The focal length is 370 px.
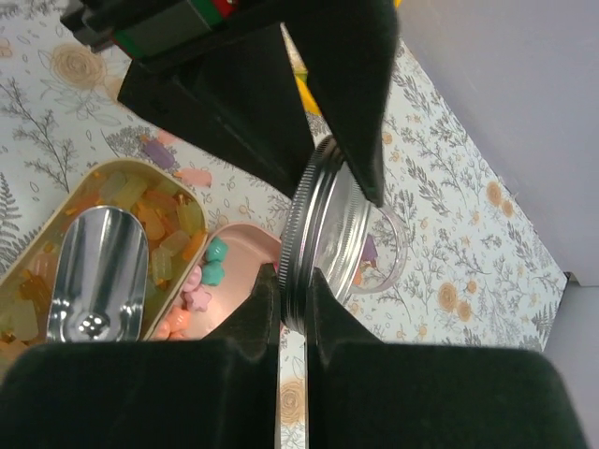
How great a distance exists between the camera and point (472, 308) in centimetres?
53.0

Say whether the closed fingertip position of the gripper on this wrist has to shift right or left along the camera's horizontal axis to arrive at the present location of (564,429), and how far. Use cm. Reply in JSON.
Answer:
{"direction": "right", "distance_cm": 2.3}

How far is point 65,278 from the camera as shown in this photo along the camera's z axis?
245mm

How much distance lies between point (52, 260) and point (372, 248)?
1.057 ft

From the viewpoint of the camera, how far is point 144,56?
0.086 metres

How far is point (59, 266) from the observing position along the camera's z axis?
243 millimetres

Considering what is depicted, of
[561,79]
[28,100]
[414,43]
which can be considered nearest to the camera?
[28,100]

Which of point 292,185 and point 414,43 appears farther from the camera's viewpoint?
point 414,43

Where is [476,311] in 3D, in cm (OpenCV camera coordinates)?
(25.9, 12.2, 53.4)

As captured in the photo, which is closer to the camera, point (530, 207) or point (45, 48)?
point (45, 48)

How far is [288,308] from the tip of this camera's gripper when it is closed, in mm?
27

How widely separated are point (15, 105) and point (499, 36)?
0.524 meters

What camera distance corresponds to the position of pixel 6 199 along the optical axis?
0.898 feet

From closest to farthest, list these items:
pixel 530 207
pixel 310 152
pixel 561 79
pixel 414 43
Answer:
1. pixel 310 152
2. pixel 561 79
3. pixel 414 43
4. pixel 530 207

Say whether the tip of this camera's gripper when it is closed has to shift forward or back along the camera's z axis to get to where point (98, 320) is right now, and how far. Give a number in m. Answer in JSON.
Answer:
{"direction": "forward", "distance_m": 0.103}

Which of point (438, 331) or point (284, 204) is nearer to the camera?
point (284, 204)

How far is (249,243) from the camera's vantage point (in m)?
0.357

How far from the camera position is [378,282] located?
1.462 ft

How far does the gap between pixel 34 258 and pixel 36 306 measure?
0.114ft

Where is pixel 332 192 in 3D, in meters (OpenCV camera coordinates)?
(0.011, -0.013, 0.127)

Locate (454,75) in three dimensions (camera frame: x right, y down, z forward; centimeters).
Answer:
(22.3, -22.1, 52.6)

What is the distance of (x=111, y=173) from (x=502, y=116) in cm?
52.3

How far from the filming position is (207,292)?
0.336 m

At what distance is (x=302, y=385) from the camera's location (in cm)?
38.0

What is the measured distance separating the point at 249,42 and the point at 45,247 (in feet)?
0.782

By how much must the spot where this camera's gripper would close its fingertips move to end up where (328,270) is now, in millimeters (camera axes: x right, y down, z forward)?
(14, -1, 11)

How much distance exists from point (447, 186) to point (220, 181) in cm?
33.9
